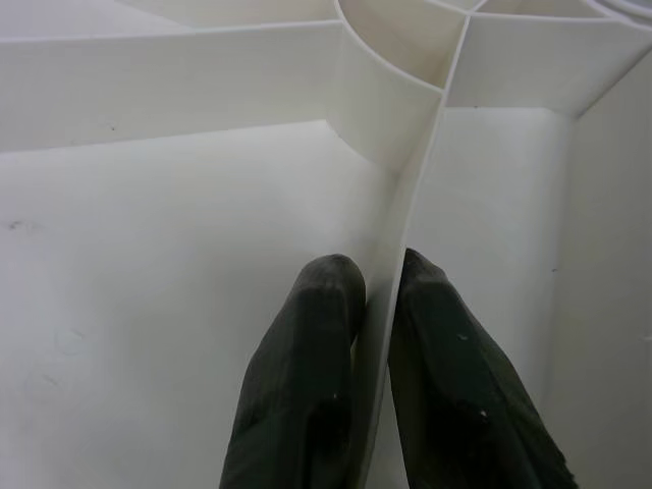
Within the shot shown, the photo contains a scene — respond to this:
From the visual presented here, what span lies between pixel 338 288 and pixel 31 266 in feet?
0.280

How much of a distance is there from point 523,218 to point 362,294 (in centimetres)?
7.1

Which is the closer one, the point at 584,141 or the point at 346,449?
the point at 346,449

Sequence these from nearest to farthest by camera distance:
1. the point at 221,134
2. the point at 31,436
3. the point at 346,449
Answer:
the point at 346,449 < the point at 31,436 < the point at 221,134

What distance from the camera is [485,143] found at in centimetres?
13.3

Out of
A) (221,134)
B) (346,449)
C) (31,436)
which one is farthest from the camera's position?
(221,134)

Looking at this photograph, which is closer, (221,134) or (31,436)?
(31,436)

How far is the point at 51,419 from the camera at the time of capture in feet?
0.307

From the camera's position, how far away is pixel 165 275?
4.28 inches

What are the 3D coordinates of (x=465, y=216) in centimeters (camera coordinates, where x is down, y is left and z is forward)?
(-0.8, -4.1, 12.6)

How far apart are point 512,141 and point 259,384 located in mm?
114

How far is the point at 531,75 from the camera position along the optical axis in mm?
129

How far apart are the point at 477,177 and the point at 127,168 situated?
4.17 inches

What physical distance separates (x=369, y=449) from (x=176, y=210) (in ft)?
0.269

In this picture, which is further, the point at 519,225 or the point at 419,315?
the point at 519,225

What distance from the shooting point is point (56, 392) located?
0.314 ft

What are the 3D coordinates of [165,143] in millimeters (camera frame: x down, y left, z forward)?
(-31, 50, 126)

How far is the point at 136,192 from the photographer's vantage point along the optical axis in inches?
4.69

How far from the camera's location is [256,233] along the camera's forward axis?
0.116 m

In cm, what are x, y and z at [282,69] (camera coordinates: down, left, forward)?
(-4.9, 1.3, 11.7)

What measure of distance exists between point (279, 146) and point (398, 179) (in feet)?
0.126

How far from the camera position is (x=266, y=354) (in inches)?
2.62

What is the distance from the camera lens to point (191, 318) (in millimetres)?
104
